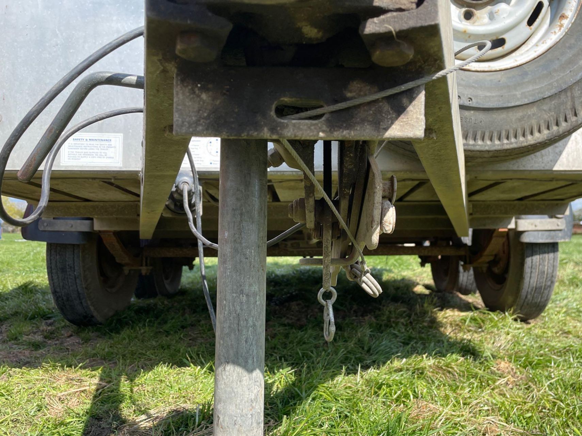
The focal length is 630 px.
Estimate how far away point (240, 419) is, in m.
0.515
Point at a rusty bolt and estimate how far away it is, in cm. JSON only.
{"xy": [196, 47], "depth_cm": 43.7}
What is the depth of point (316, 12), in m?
0.444
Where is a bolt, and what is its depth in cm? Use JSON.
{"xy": [391, 52], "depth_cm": 44.1}
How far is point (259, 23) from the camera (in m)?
0.461
